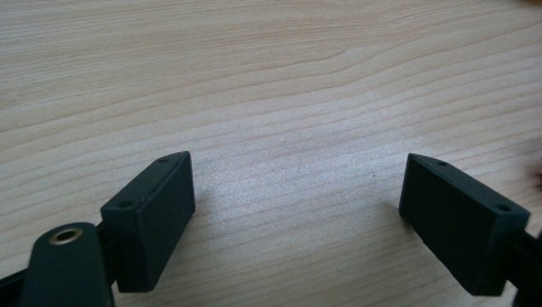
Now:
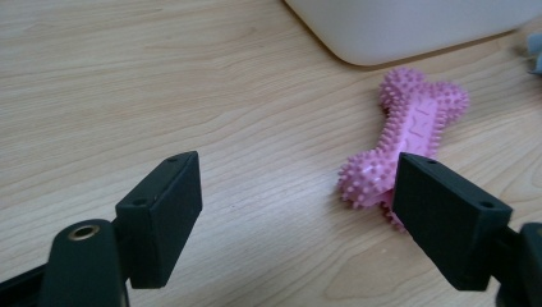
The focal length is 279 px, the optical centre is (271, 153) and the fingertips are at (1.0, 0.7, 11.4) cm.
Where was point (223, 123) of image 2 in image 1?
[351, 62]
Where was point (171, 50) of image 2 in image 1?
out of view
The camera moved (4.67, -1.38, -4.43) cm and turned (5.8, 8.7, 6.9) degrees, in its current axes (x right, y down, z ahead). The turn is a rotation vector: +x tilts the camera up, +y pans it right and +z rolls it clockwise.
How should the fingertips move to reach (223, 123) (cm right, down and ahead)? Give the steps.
Match in image 1: (351, 62)
Lens distortion: small
Without the rotation = (351, 62) rotated by (-5.8, -8.7, -6.9) degrees = (296, 88)
Shift in x = 296 - 223 = 73 px
Pixels from centre = 296 - 271 = 25 px
Depth = (focal length · move right - pixels from centre · move ahead) / shift = (279 · 4.67 - 25 · (-4.43)) / 73 = (1302.93 - (-110.75)) / 73 = 1413.68 / 73 = 19.4 cm
Right of the camera = (x - centre x) · depth / focal length = (223 - 271) · 19.4 / 279 = -3.3 cm
Down from the camera = (y - centre y) · depth / focal length = (123 - 153) · 19.4 / 279 = -2.1 cm
From the fingertips = (right, down, depth) - fingertips = (-3.3, -2.1, 19.4) - (1.0, 0.7, 11.4) = (-4.3, -2.8, 8.0) cm
If I closed now, would that point be between the fingertips? no
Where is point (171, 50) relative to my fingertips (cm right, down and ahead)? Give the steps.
Match in image 1: out of view, so can't triangulate
Depth ≈ 23.2 cm
Right of the camera = (x - centre x) · depth / focal length = (171 - 271) · 23.2 / 279 = -8.3 cm
Down from the camera = (y - centre y) · depth / focal length = (50 - 153) · 23.2 / 279 = -8.6 cm
From the fingertips = (right, down, depth) - fingertips = (-8.3, -8.6, 23.2) - (1.0, 0.7, 11.4) = (-9.3, -9.3, 11.8) cm
If I closed now, would that point be between the fingertips? no
